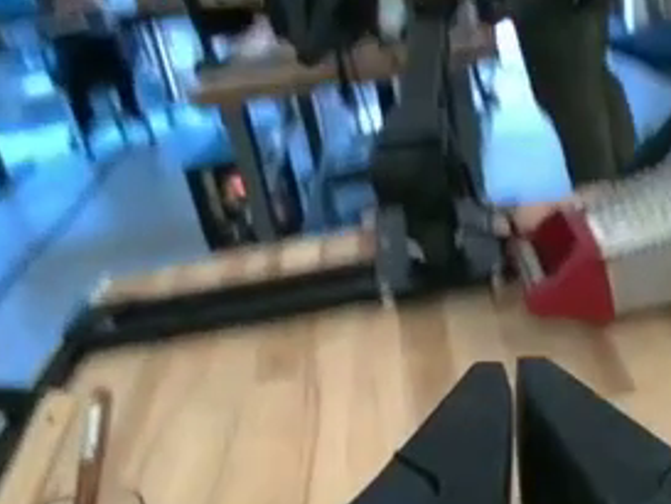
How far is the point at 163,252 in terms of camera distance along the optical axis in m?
3.394

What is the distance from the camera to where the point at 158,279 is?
0.940m

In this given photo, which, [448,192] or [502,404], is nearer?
[502,404]

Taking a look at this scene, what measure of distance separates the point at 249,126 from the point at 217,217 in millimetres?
732

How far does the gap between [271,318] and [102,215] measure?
341.2cm

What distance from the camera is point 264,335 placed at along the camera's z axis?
0.779m

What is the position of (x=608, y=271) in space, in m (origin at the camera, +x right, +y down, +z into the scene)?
(0.221, 0.016, 0.620)

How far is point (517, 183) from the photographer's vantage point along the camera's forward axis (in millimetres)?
2985

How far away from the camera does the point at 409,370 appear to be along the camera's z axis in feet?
2.178

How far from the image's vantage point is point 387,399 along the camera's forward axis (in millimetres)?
631

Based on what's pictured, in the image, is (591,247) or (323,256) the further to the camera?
(323,256)

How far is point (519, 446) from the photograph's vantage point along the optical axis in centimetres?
8.8

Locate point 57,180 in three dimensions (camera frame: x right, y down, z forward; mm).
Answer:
(-1538, -399, 4722)

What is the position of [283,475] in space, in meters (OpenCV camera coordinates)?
(-0.035, 0.161, 0.581)

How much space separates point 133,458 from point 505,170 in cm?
265.7

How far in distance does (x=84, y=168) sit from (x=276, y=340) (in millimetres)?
4276

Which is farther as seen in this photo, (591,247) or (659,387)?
(591,247)

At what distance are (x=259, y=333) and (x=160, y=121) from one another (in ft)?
13.838

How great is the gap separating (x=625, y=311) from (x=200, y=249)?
9.178ft

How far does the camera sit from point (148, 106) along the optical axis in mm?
4726

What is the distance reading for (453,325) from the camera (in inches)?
27.91

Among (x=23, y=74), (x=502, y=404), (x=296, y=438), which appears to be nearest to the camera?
(x=502, y=404)

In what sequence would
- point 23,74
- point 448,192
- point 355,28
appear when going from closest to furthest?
1. point 355,28
2. point 448,192
3. point 23,74
